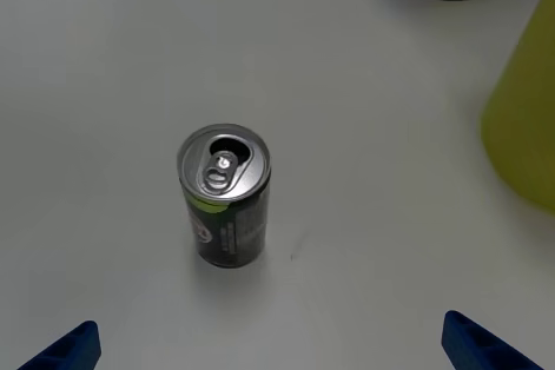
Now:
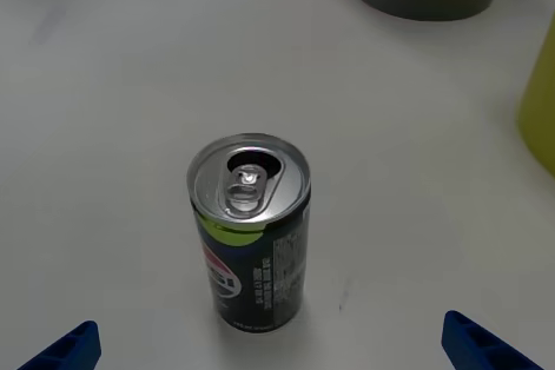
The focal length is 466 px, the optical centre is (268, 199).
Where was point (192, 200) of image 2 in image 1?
[179, 176]
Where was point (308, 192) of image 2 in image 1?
[267, 177]
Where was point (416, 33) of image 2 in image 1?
[416, 10]
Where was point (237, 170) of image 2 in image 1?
[216, 154]
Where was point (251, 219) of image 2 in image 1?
[220, 196]
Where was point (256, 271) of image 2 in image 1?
[222, 230]
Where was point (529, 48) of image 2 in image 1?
[517, 41]
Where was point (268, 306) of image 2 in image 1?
[232, 253]
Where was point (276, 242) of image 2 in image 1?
[238, 213]
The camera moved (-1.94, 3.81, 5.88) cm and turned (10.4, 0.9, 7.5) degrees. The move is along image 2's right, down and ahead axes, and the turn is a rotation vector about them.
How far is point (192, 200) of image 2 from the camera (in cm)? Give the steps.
In image 1: (179, 176)
Lens distortion: small
With the camera's turn undone = (179, 176) rotated by (-10.4, -0.9, -7.5) degrees = (174, 273)
Parallax in y = 273 - 200 = 73 px
Pixels from centre = 273 - 199 = 74 px
Depth = (focal length * move down - pixels from centre * move ahead) / parallax = (466 * 3.81 - 74 * 5.88) / 73 = (1775.46 - 435.12) / 73 = 1340.34 / 73 = 18.4 cm
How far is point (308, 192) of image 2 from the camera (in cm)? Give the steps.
In image 1: (267, 177)
Lens distortion: small
With the camera's turn undone = (267, 177) rotated by (-10.4, -0.9, -7.5) degrees = (262, 263)
Parallax in y = 263 - 192 = 71 px
Pixels from centre = 263 - 199 = 64 px
Depth = (focal length * move down - pixels from centre * move ahead) / parallax = (466 * 3.81 - 64 * 5.88) / 71 = (1775.46 - 376.32) / 71 = 1399.14 / 71 = 19.7 cm
